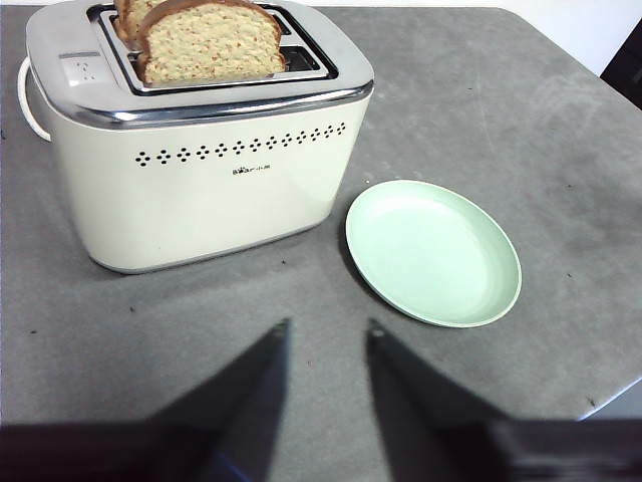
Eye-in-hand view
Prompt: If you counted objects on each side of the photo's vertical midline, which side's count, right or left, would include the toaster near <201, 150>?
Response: Left.

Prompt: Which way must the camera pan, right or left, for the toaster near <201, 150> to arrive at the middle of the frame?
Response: Left.

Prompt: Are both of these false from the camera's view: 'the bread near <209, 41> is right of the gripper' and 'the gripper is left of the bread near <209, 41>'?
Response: Yes.

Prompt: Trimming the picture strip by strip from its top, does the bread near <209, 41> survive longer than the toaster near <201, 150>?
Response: No.

